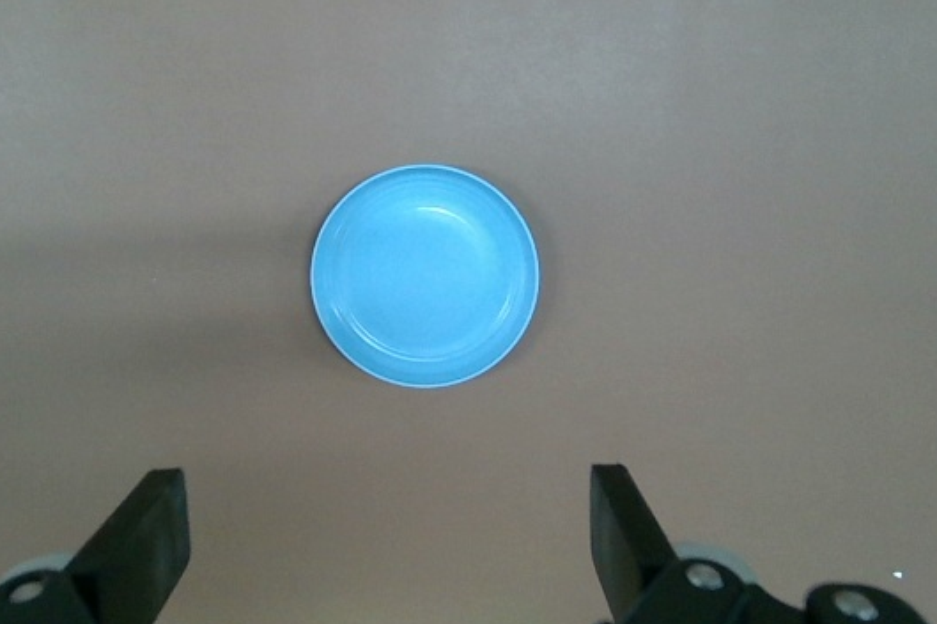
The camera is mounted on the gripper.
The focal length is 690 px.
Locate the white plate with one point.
I can't answer that: there isn't a white plate in the photo.
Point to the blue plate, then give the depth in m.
<427, 275>, 0.611 m
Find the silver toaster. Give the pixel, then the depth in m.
I don't see a silver toaster.
